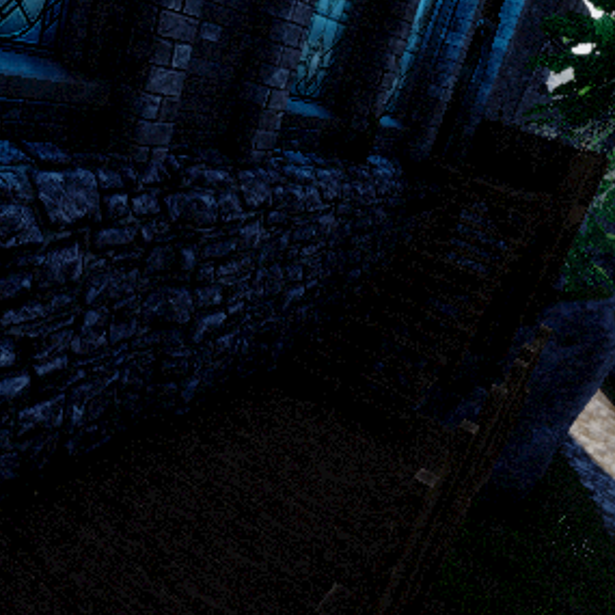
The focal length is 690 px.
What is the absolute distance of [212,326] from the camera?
26.9 ft

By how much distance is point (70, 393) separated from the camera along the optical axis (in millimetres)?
6480

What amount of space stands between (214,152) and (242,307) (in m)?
1.99

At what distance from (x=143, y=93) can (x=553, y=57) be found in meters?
13.3

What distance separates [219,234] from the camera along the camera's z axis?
7698 mm

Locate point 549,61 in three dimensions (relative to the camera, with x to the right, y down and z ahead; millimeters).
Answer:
(5788, -5930, 16634)

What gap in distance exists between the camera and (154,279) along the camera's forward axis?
7213 mm

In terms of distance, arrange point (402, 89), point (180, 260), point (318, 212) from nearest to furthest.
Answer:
1. point (180, 260)
2. point (318, 212)
3. point (402, 89)

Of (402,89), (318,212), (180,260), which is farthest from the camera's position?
(402,89)

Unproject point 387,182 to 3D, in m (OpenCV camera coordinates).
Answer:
(1.36, -2.18, 11.95)

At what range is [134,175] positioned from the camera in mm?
6647

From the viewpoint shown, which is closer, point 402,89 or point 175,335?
point 175,335

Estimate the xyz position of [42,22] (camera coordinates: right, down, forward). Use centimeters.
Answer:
(-214, -230, 548)

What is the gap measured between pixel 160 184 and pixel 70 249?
150 centimetres

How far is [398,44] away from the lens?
10.2 metres

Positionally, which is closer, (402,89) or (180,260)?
(180,260)

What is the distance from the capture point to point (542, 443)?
56.5ft

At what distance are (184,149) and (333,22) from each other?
3267 mm

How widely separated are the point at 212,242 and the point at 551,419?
12.7m

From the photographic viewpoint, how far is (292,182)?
30.3 feet

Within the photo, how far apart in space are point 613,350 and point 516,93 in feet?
25.0

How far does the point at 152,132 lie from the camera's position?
641 cm
